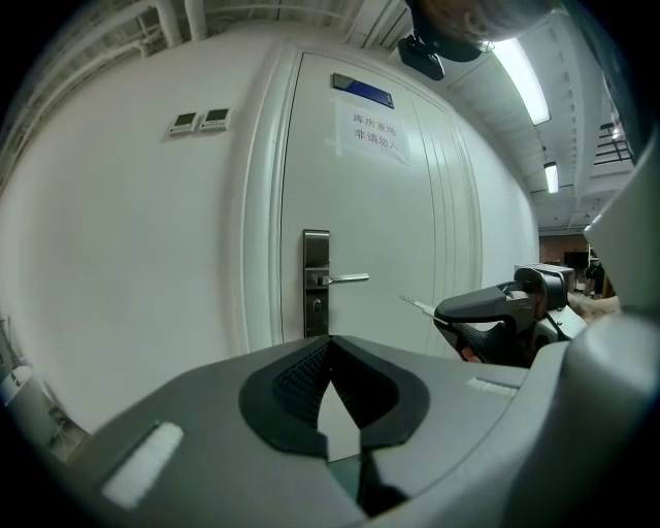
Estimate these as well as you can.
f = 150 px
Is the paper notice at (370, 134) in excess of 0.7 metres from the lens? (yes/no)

No

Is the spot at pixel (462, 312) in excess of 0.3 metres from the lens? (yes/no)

No

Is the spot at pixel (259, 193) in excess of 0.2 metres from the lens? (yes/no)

Yes

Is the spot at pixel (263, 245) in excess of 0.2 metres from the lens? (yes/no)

Yes

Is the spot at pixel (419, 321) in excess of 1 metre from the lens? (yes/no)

No

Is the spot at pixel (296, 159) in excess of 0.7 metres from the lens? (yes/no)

No

